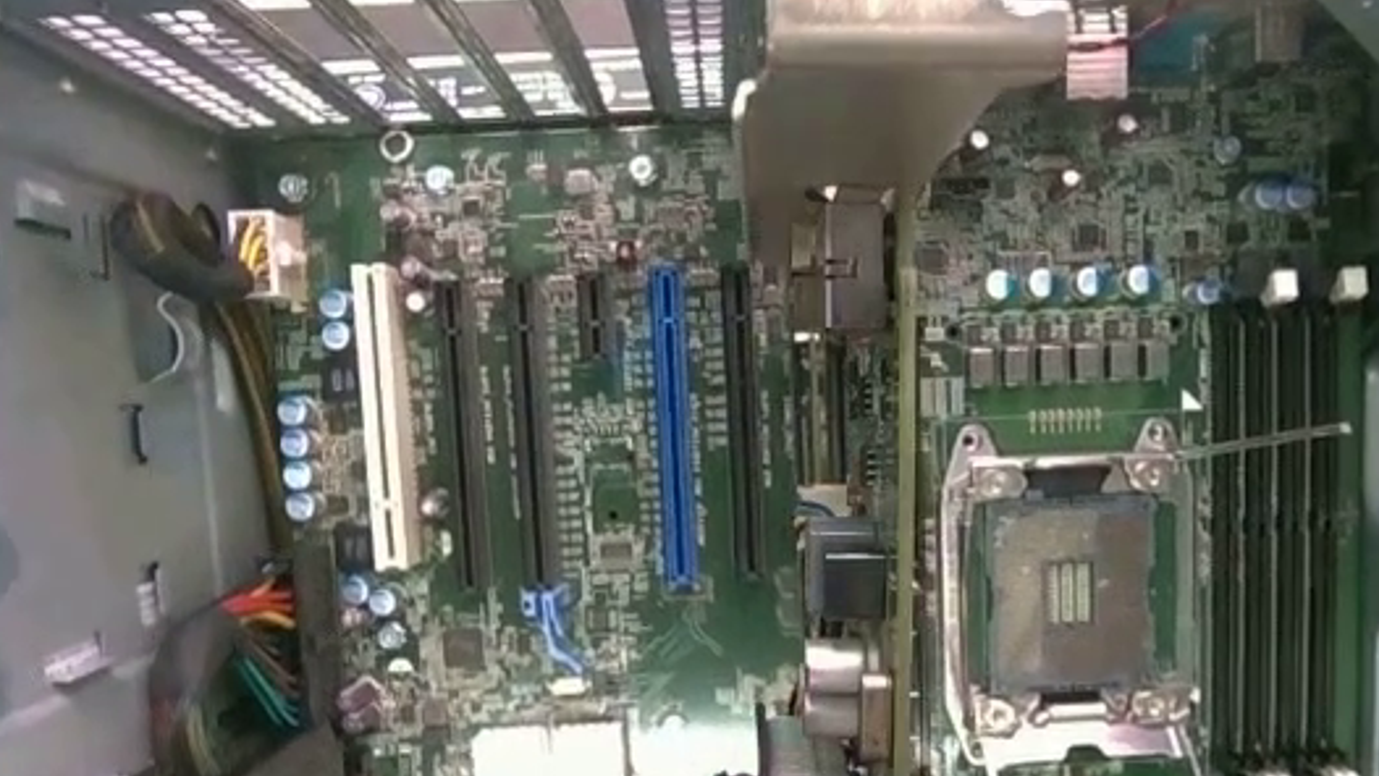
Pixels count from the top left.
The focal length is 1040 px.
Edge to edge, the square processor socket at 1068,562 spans 4.9 cm.
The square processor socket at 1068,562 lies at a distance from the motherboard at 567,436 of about 15.3 cm.
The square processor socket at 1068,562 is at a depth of 30.9 cm.
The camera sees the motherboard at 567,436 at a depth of 30.2 cm.
